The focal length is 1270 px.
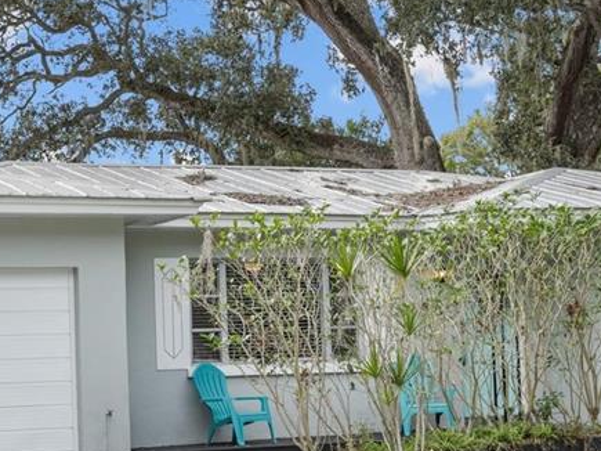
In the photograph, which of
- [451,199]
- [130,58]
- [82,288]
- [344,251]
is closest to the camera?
[344,251]

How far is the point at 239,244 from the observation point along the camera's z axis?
10.9 metres

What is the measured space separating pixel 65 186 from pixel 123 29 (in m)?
11.3

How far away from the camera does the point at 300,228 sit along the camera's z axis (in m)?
10.5

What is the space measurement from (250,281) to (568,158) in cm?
1099

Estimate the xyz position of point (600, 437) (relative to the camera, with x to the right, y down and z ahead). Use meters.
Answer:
(2.89, 2.05, 12.28)

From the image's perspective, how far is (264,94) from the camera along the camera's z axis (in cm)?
2312

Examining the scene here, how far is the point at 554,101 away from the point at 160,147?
789 cm

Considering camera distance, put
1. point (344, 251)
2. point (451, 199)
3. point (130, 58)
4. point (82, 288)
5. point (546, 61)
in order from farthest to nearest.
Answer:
point (130, 58) > point (546, 61) > point (451, 199) > point (82, 288) > point (344, 251)

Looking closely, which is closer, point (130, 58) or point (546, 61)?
point (546, 61)

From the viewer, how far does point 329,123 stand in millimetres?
24629

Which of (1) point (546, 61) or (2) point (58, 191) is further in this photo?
(1) point (546, 61)

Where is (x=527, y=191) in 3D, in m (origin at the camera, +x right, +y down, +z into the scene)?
(2.62, -0.39, 14.78)

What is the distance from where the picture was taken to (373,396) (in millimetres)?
10458

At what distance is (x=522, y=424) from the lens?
1211 cm

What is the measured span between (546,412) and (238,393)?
3254mm

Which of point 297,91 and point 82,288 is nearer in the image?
point 82,288

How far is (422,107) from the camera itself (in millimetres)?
22660

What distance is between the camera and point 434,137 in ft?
75.8

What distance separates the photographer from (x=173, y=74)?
76.4ft

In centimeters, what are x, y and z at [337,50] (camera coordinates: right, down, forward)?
(69, -325, 2371)

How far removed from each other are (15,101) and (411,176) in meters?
8.91

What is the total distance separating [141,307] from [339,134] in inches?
469
